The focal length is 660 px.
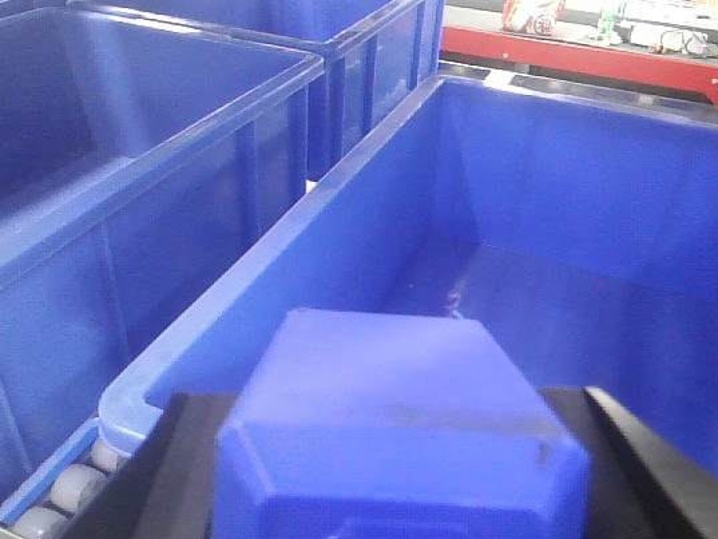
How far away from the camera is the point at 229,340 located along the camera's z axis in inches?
13.85

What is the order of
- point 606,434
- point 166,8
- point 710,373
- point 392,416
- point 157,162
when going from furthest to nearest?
point 166,8 > point 710,373 > point 157,162 > point 606,434 > point 392,416

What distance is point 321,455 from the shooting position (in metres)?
0.069

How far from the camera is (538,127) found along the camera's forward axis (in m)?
0.615

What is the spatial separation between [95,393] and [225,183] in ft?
0.622

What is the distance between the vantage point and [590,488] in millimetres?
83

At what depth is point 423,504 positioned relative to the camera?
0.065 metres

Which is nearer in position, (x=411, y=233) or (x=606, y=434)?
(x=606, y=434)

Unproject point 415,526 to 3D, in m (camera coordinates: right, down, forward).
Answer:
(0.006, 0.025, 0.066)

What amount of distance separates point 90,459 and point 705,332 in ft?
1.710

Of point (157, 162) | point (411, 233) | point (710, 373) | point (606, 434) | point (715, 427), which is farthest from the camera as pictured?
point (411, 233)

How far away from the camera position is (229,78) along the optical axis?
704 mm

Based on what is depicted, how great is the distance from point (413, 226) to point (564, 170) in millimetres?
153

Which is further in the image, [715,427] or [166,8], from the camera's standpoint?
[166,8]

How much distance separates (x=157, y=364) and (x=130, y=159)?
1.843 feet

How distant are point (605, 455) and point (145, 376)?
250mm

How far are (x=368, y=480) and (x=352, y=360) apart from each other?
0.026 meters

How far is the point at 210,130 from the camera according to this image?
50.1 centimetres

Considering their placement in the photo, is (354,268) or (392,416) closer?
(392,416)

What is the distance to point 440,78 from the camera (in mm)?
631

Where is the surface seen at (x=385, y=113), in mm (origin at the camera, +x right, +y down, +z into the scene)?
(37, -214, 900)

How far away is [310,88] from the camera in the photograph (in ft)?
2.194

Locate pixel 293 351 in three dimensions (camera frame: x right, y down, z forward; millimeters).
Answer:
(-9, 11, 94)
